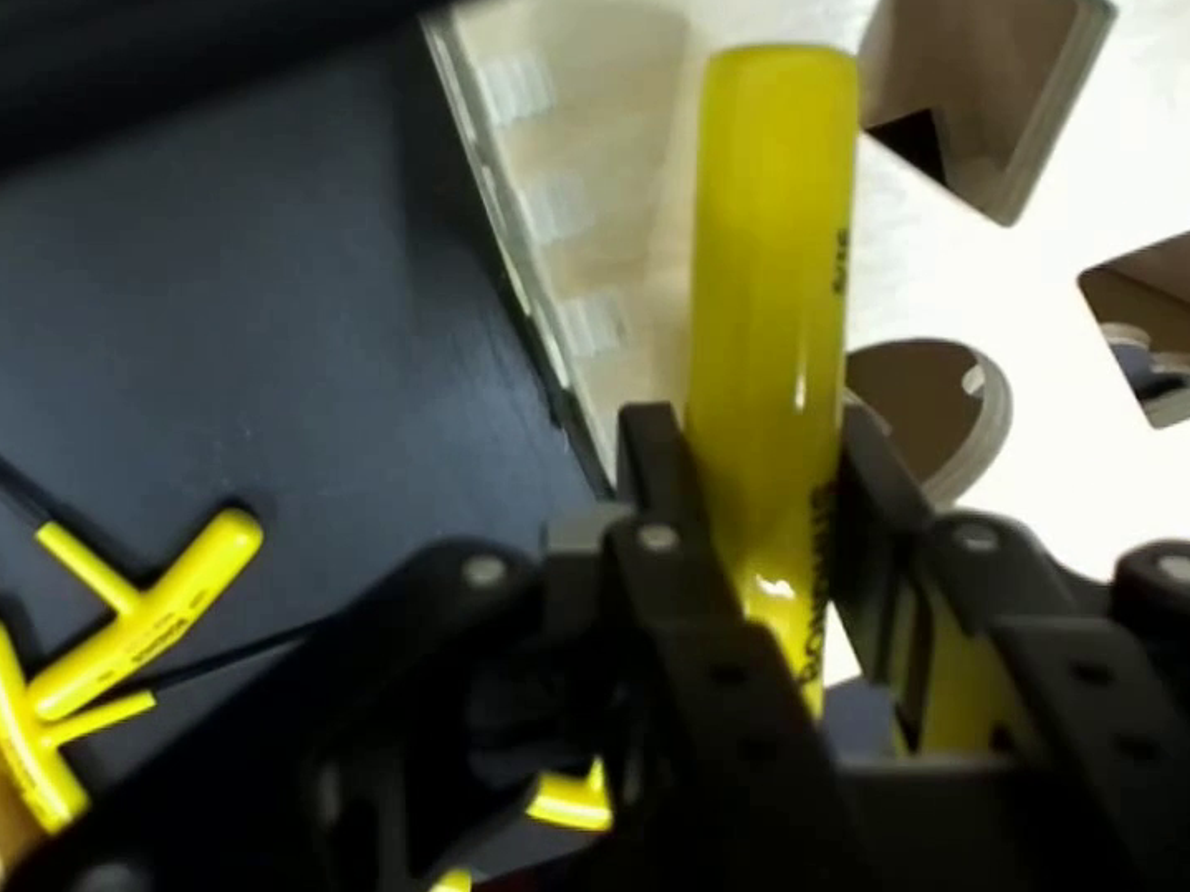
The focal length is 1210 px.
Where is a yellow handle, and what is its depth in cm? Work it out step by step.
Position in the image: (148, 628)
Edge pixels: (39, 717), (258, 524)
Apparent span = √((258 - 39)² + (717 - 524)²) = 292 px
Real span ≈ 8.0 cm
Depth = focal length × real span / apparent span = 1210 × 8.0 / 292 = 33.2 cm
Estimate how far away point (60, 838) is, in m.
0.087
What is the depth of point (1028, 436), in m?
0.197
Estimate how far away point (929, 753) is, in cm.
12.3
